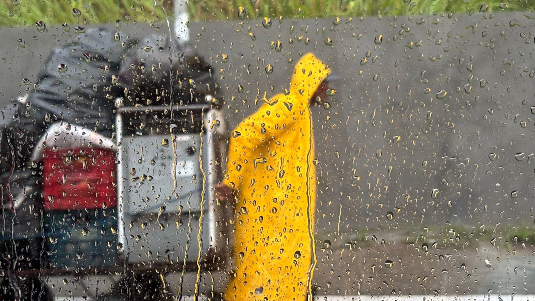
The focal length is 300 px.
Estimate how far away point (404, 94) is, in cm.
183.9
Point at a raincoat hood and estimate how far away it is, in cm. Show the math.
Position in the image: (307, 77)
Endpoints: (295, 99), (317, 59)
Apparent span = √((317 - 295)² + (99 - 59)²) = 46 px
Physical span ≈ 28.0 cm
Depth = focal length · physical span / apparent span = 300 · 28.0 / 46 = 182.6 cm
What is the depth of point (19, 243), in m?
1.788
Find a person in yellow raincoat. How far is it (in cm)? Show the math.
Position in the image: (276, 190)
Endpoints: (261, 300), (304, 56)
Apparent span = √((304 - 261)² + (300 - 56)²) = 248 px
Physical span ≈ 143.8 cm
Depth = focal length · physical span / apparent span = 300 · 143.8 / 248 = 174.0 cm
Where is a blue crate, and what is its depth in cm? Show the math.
Position in the image: (80, 238)
Endpoints: (46, 239), (116, 238)
Apparent span = √((116 - 46)² + (239 - 238)²) = 70 px
Physical span ≈ 41.3 cm
Depth = focal length · physical span / apparent span = 300 · 41.3 / 70 = 177.0 cm
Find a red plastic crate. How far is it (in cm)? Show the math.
Position in the image: (79, 179)
Endpoints: (43, 181), (115, 176)
Apparent span = √((115 - 43)² + (181 - 176)²) = 72 px
Physical span ≈ 42.3 cm
Depth = focal length · physical span / apparent span = 300 · 42.3 / 72 = 176.2 cm
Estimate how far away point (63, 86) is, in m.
1.801
